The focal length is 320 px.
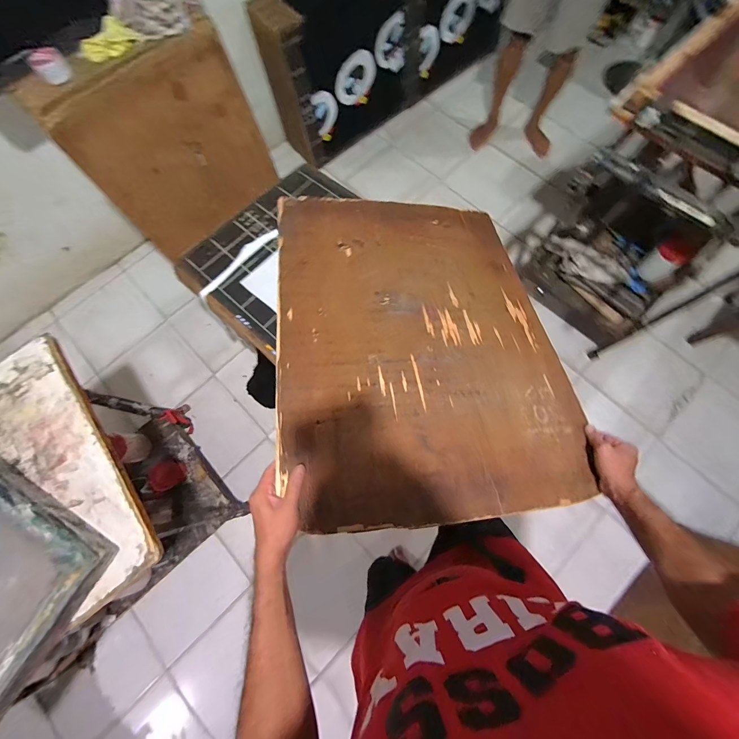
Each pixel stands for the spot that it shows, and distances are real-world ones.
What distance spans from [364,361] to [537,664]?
1.541 ft

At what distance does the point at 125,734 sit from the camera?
1.132 metres

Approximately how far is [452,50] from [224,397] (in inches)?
92.79

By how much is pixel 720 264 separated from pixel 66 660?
111.71 inches

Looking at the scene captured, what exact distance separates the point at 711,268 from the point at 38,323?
311.5cm

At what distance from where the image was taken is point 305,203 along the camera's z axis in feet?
2.586

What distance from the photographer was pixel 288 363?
0.587 m

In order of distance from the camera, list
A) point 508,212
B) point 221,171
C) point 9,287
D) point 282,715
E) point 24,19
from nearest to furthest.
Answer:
point 282,715, point 24,19, point 221,171, point 9,287, point 508,212

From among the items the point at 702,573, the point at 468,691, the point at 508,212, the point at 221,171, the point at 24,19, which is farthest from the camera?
the point at 508,212

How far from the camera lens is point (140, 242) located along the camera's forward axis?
1702 millimetres

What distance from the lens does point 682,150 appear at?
0.834 m

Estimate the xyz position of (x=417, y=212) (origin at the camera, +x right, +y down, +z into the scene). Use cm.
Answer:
(13.2, -42.7, 86.4)

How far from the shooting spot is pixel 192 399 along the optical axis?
4.839ft

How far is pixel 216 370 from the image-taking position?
1.518m

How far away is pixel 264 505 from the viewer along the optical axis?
0.453 meters

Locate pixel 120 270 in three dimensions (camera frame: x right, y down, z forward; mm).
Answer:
(-1324, -526, 1682)

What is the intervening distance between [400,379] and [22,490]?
30.53 inches

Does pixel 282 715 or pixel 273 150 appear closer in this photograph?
pixel 282 715

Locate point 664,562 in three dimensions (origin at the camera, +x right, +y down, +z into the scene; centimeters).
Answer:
(39.3, 25.7, 42.3)

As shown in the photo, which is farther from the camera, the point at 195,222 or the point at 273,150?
the point at 273,150

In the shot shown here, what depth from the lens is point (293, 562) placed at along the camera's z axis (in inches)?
51.35

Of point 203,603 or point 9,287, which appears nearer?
point 203,603

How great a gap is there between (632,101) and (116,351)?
221.5 cm
